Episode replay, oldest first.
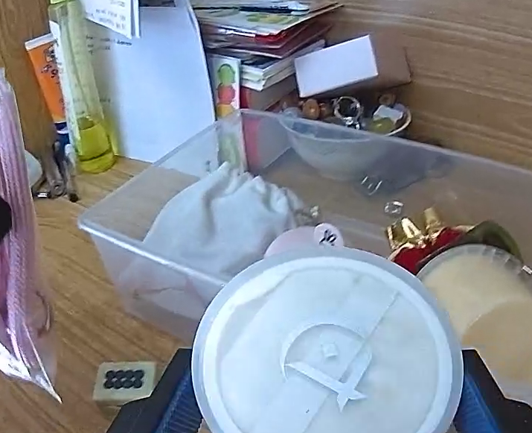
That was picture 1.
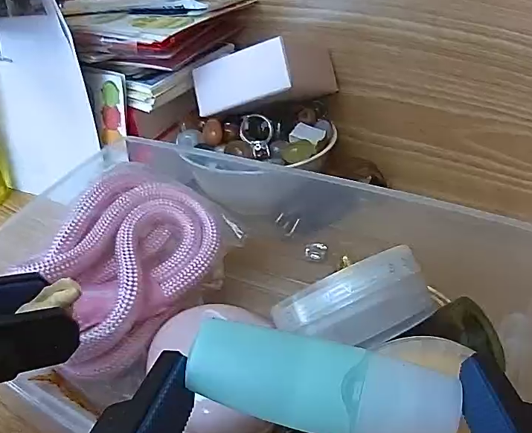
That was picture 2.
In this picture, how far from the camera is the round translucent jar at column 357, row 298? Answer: 6.2 inches
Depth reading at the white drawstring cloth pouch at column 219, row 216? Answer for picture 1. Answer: 10.8 inches
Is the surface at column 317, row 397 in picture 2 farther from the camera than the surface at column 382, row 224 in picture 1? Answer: No
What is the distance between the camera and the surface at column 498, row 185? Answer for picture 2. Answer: 11.8 inches
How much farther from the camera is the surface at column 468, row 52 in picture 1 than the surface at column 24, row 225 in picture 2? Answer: 4.8 inches
